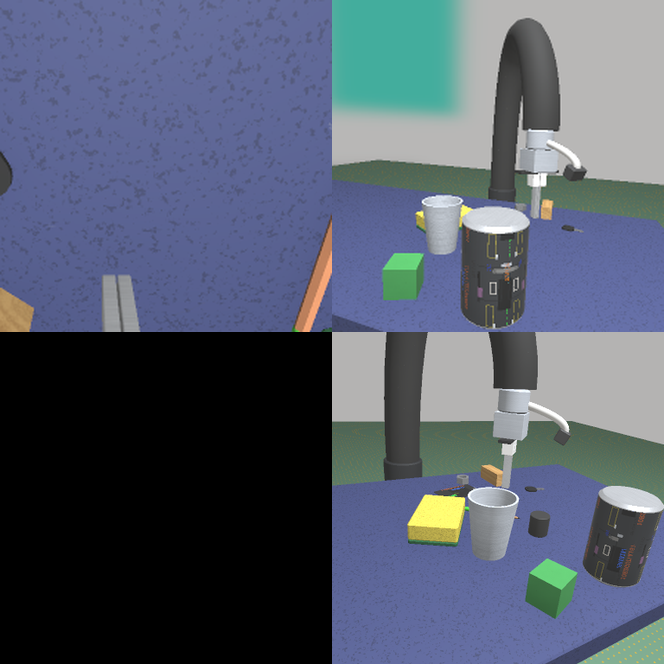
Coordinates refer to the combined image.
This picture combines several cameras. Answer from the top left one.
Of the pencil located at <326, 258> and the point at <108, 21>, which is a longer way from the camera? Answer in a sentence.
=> I'd go with the pencil located at <326, 258>.
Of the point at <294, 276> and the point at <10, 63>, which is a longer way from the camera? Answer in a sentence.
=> I'd go with the point at <294, 276>.
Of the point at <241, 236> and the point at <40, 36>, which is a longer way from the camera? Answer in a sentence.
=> I'd go with the point at <241, 236>.
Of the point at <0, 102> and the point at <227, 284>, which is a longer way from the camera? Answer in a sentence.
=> I'd go with the point at <227, 284>.
